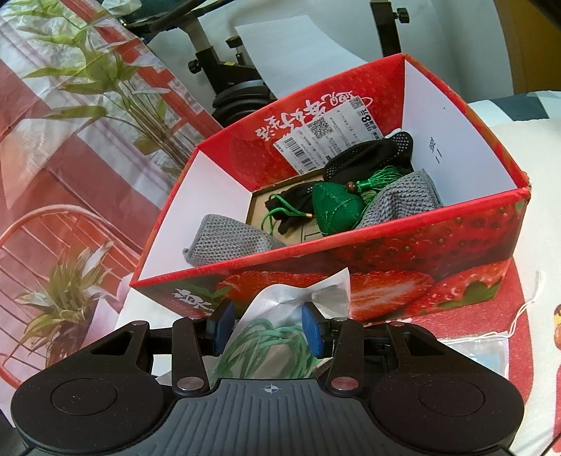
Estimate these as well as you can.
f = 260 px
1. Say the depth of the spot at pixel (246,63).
Close to 71.8 cm.
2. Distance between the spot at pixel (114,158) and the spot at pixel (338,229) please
Roughly 54.5 cm in a straight line.
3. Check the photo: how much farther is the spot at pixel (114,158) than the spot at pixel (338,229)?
It's 27.6 cm farther away.
